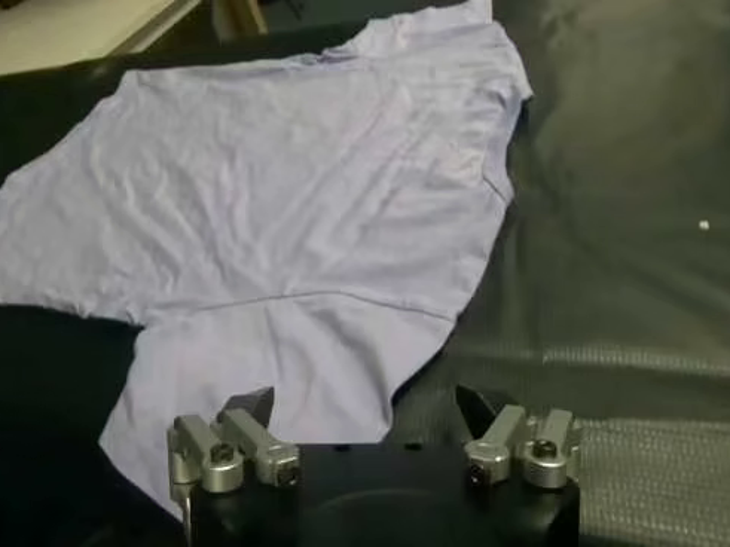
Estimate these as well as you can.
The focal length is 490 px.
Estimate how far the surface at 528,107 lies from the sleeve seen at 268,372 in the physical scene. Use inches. Approx. 11.7 in
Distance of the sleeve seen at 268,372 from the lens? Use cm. Approx. 28.7 cm
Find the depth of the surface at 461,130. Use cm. Approx. 40.1 cm
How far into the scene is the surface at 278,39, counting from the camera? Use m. Approx. 0.630 m
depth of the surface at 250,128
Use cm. Approx. 47.3 cm
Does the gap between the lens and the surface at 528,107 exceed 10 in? Yes
